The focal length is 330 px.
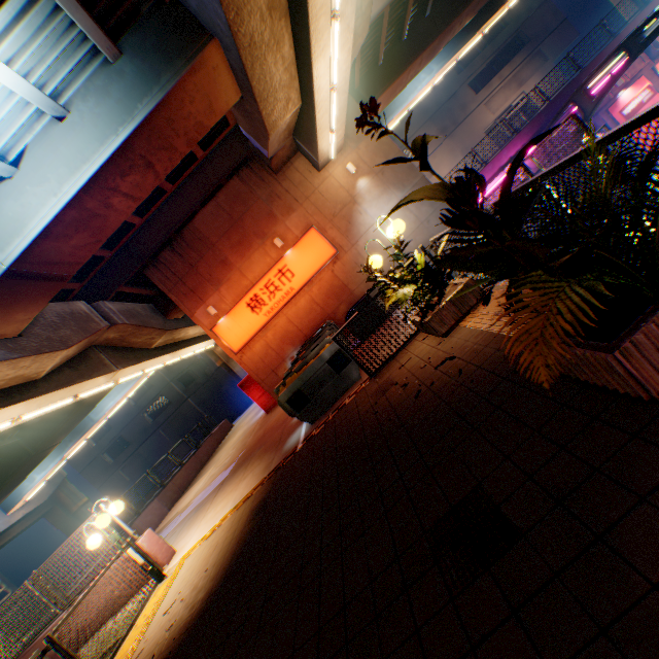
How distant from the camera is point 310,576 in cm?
329

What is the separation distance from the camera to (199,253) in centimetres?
1523

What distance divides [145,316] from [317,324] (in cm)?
914

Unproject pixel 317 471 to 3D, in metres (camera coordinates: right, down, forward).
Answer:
(-0.19, 2.28, 5.32)

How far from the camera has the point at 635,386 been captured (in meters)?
1.93

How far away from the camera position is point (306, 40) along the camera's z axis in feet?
24.4

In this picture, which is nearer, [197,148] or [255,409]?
[197,148]

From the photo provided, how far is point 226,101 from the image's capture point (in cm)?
902

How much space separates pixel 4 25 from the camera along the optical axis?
5805mm

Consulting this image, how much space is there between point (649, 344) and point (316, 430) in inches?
237

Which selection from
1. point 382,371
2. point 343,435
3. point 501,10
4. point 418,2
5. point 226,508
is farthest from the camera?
point 501,10

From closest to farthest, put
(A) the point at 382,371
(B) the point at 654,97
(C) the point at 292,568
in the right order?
(C) the point at 292,568
(A) the point at 382,371
(B) the point at 654,97

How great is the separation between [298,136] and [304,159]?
168cm

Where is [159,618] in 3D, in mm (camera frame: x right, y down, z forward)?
(-2950, 4999, 5703)

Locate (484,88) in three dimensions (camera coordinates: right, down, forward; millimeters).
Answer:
(17975, -28007, 38219)

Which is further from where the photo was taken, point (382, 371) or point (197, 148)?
point (197, 148)

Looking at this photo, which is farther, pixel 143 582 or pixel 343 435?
pixel 143 582

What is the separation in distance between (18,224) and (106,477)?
45345 mm

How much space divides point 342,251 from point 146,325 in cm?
1038

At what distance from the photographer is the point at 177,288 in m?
15.4

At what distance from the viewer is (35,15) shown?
19.4ft

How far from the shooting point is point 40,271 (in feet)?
28.2

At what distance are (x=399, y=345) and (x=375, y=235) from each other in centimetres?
913
